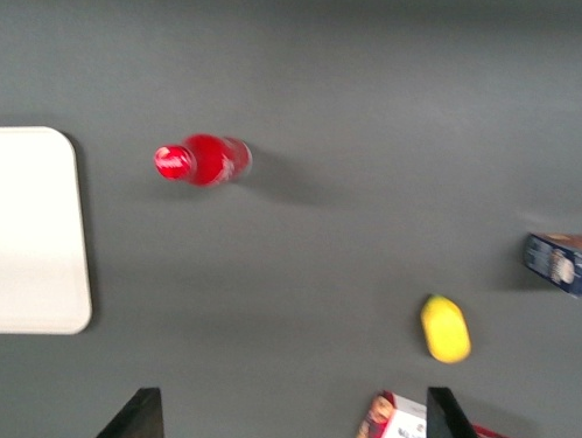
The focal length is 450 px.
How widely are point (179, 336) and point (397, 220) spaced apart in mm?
322

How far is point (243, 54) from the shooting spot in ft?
1.765

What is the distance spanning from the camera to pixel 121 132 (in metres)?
0.564

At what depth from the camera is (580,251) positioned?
439 mm

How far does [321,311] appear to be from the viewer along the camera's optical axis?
0.573 m

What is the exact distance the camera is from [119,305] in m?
0.598

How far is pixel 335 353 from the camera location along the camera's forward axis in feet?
1.899

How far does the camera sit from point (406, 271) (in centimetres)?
55.5

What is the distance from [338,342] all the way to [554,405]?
0.299 metres

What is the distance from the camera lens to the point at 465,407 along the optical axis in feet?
1.870

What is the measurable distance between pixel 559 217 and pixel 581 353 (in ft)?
0.596

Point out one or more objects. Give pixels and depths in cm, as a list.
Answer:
- single empty tray (8,229): 59.6 cm

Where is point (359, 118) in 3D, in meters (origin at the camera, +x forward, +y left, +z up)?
(0.535, -0.082, 0.119)

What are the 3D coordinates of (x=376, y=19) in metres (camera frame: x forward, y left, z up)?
(0.519, -0.098, 0.228)

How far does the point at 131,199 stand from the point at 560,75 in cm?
53.4
